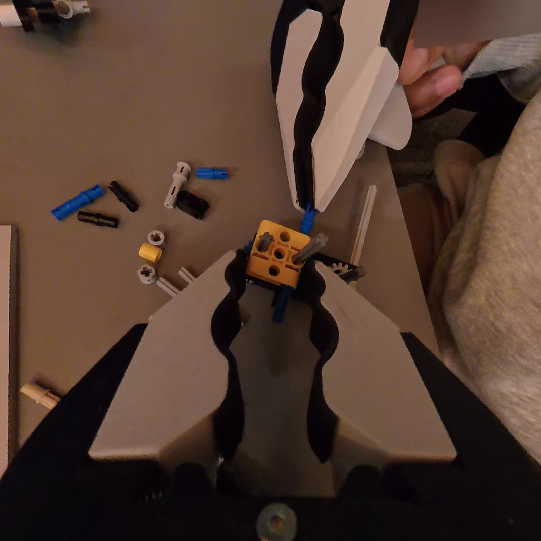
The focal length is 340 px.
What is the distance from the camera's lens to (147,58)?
0.200m

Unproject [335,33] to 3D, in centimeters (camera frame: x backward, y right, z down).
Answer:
(-16.7, 3.1, -11.0)

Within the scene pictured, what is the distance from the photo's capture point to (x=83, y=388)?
0.076 m

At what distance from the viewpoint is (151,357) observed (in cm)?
8.4

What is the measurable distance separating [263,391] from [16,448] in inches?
3.86

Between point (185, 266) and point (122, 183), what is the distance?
52mm

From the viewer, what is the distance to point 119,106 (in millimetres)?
186

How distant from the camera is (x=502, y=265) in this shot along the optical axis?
6.71 inches

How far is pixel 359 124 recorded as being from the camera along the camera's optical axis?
0.467 feet

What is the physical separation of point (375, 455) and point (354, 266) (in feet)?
0.365

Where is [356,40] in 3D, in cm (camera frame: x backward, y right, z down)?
(-14.5, 3.6, -9.3)

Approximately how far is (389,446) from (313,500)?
0.020m

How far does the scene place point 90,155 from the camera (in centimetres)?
17.4

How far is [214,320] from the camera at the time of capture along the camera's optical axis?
0.097 meters

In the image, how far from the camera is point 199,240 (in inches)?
6.81

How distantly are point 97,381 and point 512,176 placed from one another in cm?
23.6

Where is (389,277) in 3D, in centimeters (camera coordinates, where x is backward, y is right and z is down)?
(-19.2, 6.9, 0.6)
